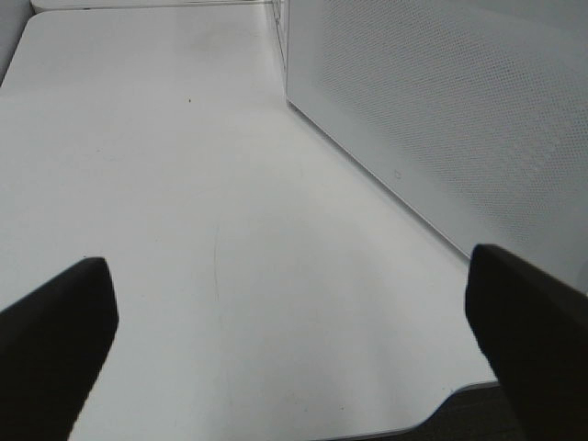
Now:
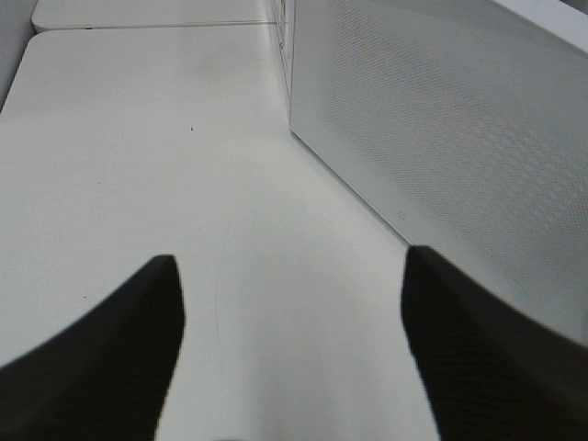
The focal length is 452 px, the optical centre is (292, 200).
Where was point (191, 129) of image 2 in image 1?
[188, 99]
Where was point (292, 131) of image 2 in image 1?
[289, 102]
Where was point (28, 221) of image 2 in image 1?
[28, 188]
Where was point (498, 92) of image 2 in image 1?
[490, 33]
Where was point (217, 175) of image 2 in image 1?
[214, 143]
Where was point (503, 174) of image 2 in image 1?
[496, 119]
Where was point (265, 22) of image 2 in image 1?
[261, 2]
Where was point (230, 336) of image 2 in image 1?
[228, 293]
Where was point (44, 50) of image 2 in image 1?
[43, 29]
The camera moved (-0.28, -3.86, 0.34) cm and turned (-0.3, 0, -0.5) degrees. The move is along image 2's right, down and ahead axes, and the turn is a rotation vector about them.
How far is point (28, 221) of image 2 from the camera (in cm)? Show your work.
In image 1: (28, 188)
Lens distortion: small
Corrected for the turn = (28, 188) rotated by (0.3, 0, 0.5) degrees = (28, 183)
Parallax in y = 183 - 221 = -38 px
Pixels from centre = 183 - 200 = -17 px
Depth = (focal length · move down - pixels from centre · move ahead) / parallax = (452 · (-3.86) - (-17) · 0.34) / (-38) = (-1744.72 - (-5.78)) / (-38) = -1738.94 / (-38) = 45.8 cm
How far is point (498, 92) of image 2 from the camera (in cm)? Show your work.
In image 1: (490, 33)
Lens distortion: small
Corrected for the turn = (490, 33) rotated by (0.3, 0, 0.5) degrees = (492, 32)
Parallax in y = 32 - 92 = -60 px
Pixels from centre = 32 - 200 = -168 px
Depth = (focal length · move down - pixels from centre · move ahead) / parallax = (452 · (-3.86) - (-168) · 0.34) / (-60) = (-1744.72 - (-57.12)) / (-60) = -1687.6 / (-60) = 28.1 cm
